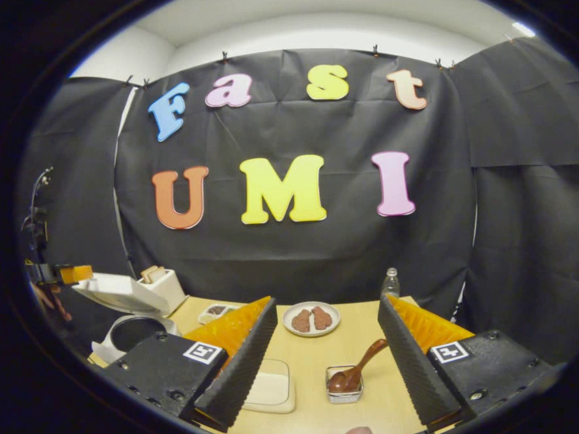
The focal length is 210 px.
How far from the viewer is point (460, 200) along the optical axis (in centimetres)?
73.0

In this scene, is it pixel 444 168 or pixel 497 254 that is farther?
pixel 444 168

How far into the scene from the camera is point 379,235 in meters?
0.793

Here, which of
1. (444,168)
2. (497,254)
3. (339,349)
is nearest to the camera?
(339,349)

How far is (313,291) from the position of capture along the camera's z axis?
2.748ft

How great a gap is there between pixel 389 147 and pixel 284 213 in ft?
1.819

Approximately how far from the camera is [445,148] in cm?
73.9

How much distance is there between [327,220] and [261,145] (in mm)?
453

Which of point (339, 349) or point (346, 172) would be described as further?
point (346, 172)

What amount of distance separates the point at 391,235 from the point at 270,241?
0.503m

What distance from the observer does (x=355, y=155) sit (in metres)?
0.805

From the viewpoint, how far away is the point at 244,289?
866mm

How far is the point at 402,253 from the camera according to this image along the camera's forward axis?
0.789 meters

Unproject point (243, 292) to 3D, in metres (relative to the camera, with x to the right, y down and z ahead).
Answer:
(-0.218, 0.377, 0.868)

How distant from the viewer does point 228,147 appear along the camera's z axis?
844 mm

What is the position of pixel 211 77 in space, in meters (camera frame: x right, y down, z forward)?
(-0.458, -0.822, 0.813)

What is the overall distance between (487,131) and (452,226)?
57.3cm
